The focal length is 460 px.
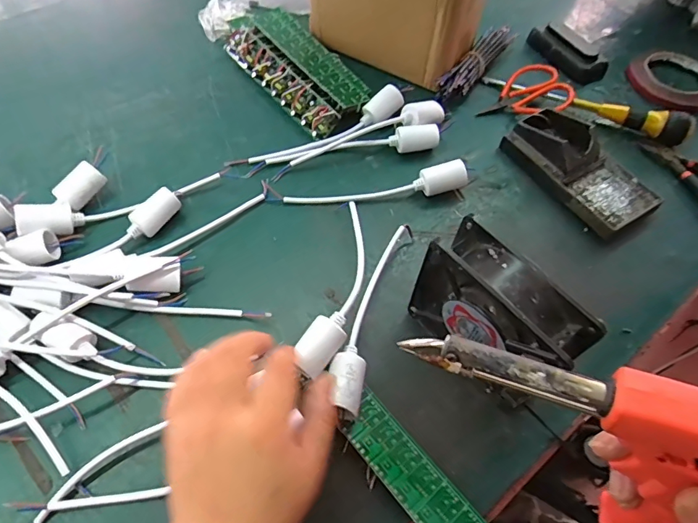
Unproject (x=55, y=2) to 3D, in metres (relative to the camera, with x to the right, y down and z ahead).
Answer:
(-0.406, -0.359, 0.641)

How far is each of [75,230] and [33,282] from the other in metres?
0.073

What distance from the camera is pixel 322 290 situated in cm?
42.4

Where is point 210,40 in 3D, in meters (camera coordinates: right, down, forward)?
(-0.182, -0.290, 0.606)

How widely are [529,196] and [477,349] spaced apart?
11.90 inches

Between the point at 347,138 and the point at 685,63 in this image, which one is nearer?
the point at 347,138

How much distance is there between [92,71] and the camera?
1.848 ft

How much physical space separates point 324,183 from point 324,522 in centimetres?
31.8

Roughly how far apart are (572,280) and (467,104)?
25.3 centimetres

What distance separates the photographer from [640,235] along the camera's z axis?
463 mm

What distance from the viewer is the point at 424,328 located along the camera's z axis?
40.7 centimetres

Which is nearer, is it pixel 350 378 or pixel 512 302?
pixel 512 302

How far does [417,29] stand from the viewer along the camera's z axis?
52.0 cm

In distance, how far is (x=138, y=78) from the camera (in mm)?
568

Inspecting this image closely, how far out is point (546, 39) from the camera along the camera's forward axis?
60.7 centimetres

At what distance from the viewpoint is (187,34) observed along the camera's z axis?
0.613 m

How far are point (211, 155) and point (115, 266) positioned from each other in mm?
171

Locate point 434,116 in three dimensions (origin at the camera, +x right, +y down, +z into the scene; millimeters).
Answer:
(98, -166, 524)

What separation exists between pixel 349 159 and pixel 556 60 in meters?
0.320

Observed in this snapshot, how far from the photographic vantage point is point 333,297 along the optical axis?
423mm

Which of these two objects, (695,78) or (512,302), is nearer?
(512,302)

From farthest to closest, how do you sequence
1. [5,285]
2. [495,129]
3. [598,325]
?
[495,129] → [5,285] → [598,325]

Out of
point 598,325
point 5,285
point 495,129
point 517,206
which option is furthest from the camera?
point 495,129
